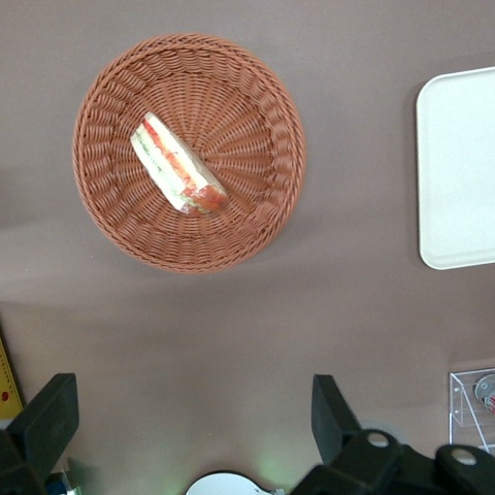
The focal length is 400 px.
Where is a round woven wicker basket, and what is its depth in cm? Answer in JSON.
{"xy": [112, 97], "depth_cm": 50.3}
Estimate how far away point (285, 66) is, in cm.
51.9
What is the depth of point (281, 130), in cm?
50.7
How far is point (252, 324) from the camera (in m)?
0.618
